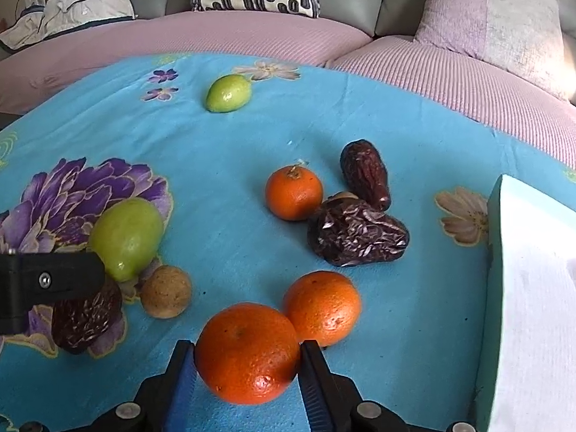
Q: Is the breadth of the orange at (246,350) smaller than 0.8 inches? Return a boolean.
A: false
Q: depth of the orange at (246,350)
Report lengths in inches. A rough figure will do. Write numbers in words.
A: four inches
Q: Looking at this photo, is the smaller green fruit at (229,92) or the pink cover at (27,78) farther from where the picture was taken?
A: the pink cover
